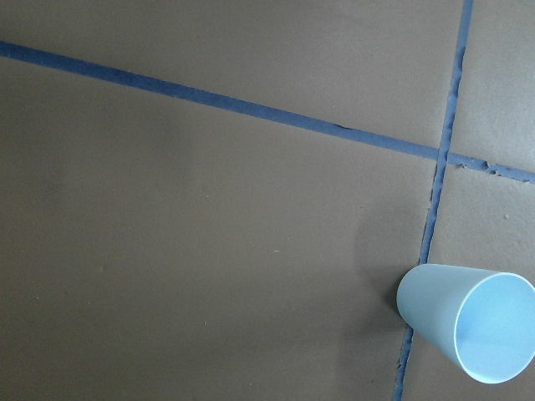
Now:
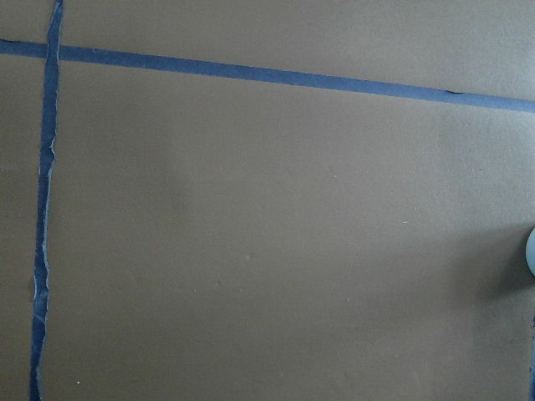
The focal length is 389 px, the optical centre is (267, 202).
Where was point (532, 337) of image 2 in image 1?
[395, 379]
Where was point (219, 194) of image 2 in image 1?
[76, 200]
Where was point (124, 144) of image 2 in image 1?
out of view
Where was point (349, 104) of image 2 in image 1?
[230, 125]
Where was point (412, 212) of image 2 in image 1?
[285, 242]
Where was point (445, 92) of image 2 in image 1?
[334, 125]
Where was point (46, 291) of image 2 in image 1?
out of view
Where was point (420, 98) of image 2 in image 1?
[307, 128]
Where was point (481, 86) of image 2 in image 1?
[373, 124]
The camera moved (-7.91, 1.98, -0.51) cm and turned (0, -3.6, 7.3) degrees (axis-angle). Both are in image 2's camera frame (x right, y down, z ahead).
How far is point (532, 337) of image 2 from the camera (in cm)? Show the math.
Same point in image 1: (395, 379)
Lens distortion: small
Corrected for the turn = (395, 379) rotated by (0, 3.6, -7.3) degrees = (445, 364)
Disparity in x = 445 − 532 = -87 px
Pixels from centre = 445 − 267 = 178 px
Depth = (focal length × move right − pixels from centre × move ahead) / disparity = (389 × (-7.91) − 178 × (-0.51)) / (-87) = (-3076.99 − (-90.78)) / (-87) = -2986.21 / (-87) = 34.3 cm
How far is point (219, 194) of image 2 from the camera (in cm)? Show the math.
Same point in image 1: (76, 200)
Lens distortion: small
Corrected for the turn = (76, 200) rotated by (0, 3.6, -7.3) degrees = (107, 222)
Disparity in x = 107 − 219 = -112 px
Pixels from centre = 107 − 267 = -160 px
Depth = (focal length × move right − pixels from centre × move ahead) / disparity = (389 × (-7.91) − (-160) × (-0.51)) / (-112) = (-3076.99 − 81.6) / (-112) = -3158.59 / (-112) = 28.2 cm
